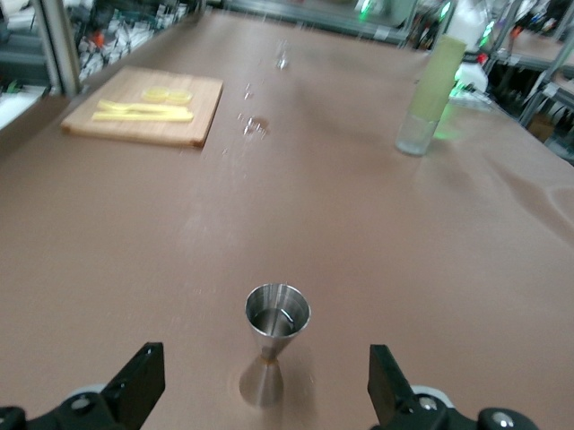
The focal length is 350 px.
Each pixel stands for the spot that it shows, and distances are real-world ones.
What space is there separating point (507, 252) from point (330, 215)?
285 millimetres

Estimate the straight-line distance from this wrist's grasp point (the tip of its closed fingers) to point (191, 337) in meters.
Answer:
0.210

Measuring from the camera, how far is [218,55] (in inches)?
43.68

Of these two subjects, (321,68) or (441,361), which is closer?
(441,361)

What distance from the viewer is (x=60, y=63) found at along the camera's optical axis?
653mm

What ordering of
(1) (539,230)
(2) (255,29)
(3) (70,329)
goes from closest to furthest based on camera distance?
(3) (70,329) → (1) (539,230) → (2) (255,29)

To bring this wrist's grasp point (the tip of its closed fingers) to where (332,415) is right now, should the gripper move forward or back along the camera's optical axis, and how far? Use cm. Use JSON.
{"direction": "forward", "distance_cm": 14.5}

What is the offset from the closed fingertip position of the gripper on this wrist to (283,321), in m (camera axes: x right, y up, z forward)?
(0.005, -0.027, 0.137)

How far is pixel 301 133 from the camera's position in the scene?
2.475ft

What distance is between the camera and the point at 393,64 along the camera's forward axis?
4.671 feet

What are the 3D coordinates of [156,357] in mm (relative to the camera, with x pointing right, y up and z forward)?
(-55, -57, 142)

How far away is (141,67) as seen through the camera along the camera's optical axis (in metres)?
0.916

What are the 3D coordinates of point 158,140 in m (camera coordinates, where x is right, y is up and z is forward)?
(-0.235, 0.140, 0.617)

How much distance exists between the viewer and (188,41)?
1187 mm

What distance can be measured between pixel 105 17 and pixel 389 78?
96.3 centimetres

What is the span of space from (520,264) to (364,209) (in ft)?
0.816

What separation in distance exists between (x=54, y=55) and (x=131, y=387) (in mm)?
749

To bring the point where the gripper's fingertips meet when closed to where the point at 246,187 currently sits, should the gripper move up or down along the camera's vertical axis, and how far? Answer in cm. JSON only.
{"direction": "up", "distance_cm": 11.2}

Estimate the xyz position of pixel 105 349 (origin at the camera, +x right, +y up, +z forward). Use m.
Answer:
(-0.172, -0.123, 0.322)

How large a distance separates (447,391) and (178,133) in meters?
0.562

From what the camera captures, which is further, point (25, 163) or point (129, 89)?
point (129, 89)

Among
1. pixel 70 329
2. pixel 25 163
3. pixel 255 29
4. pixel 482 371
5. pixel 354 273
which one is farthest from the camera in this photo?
pixel 255 29

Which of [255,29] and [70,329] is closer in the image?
[70,329]

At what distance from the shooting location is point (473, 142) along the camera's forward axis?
883 millimetres

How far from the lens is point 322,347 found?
0.362 metres

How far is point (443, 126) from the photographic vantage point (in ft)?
3.072

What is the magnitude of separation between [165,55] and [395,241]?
2.961ft
